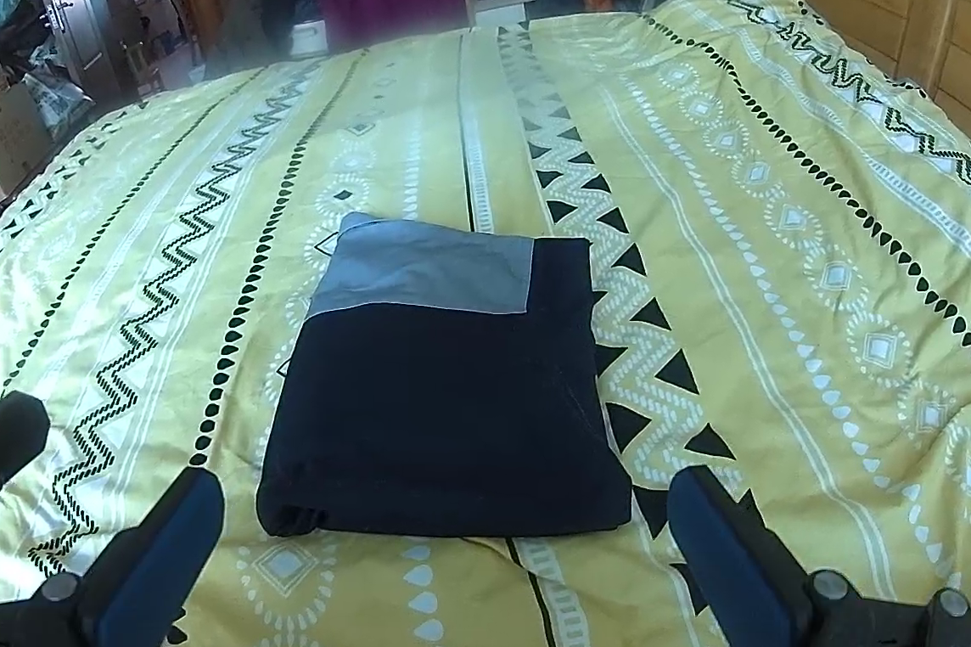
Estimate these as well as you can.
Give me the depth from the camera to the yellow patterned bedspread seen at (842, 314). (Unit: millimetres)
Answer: Measured from the camera, the yellow patterned bedspread seen at (842, 314) is 390 millimetres away.
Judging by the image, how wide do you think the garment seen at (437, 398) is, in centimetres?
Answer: The garment seen at (437, 398) is roughly 23.0 centimetres across.
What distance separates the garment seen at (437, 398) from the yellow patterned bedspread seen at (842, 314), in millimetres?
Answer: The Euclidean distance from the garment seen at (437, 398) to the yellow patterned bedspread seen at (842, 314) measures 391 millimetres.
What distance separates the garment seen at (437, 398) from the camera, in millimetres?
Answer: From the viewpoint of this photo, the garment seen at (437, 398) is 360 millimetres away.
